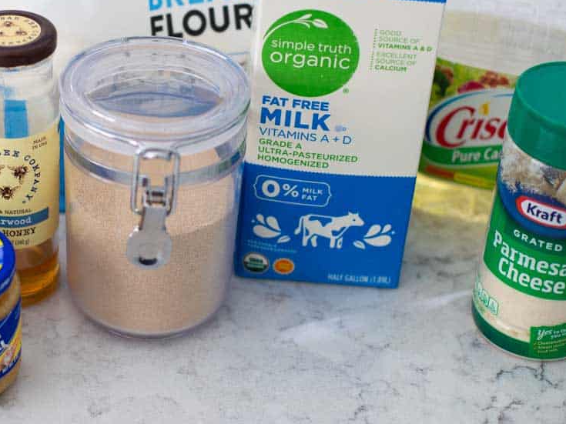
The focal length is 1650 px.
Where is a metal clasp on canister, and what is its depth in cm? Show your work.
Location: (152, 209)
Edge pixels: (146, 267), (158, 148)
Size in the image = sqrt((158 - 146)^2 + (267 - 148)^2) = 120 px
True size ≈ 6.4 cm
Distance = focal length * true size / size in the image = 1650 * 6.4 / 120 = 88.0 cm
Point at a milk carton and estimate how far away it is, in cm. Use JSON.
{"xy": [339, 75], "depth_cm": 90.0}
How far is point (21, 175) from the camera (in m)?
0.91
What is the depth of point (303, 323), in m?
0.95
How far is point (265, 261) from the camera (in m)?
0.97
